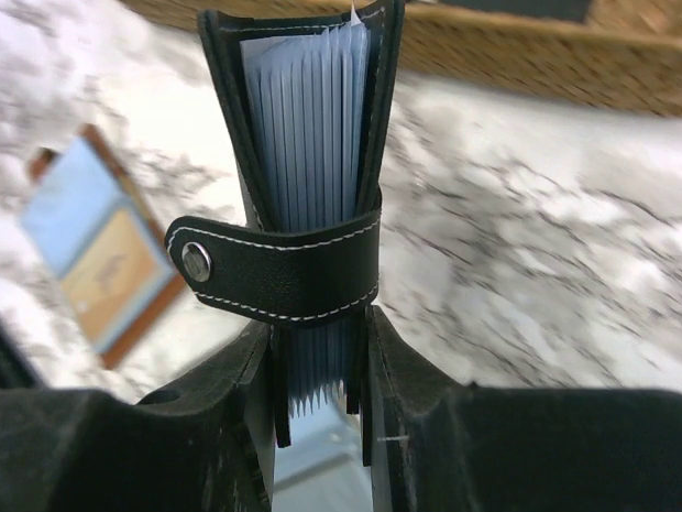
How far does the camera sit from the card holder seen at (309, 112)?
3.5 inches
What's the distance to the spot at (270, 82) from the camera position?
3.4 inches
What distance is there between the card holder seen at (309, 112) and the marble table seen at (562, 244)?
6.3 inches
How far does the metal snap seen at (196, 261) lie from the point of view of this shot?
3.9 inches
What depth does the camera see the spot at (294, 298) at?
3.8 inches
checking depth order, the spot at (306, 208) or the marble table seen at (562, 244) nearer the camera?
the spot at (306, 208)
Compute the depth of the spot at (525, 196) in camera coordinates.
8.2 inches
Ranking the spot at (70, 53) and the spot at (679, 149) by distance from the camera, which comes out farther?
the spot at (70, 53)
